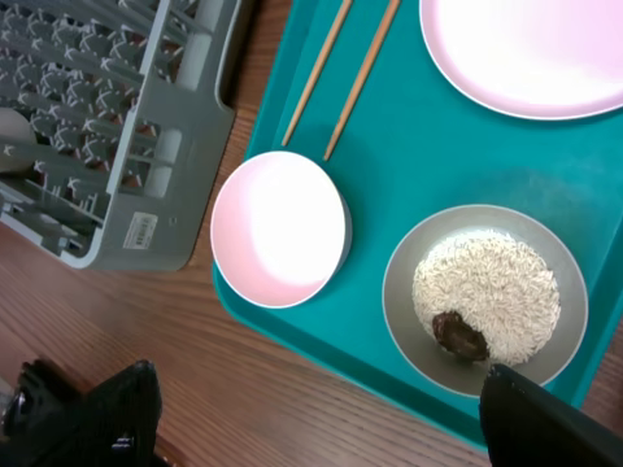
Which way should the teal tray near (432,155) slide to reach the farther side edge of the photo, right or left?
left
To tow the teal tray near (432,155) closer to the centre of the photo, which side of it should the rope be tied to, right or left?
left
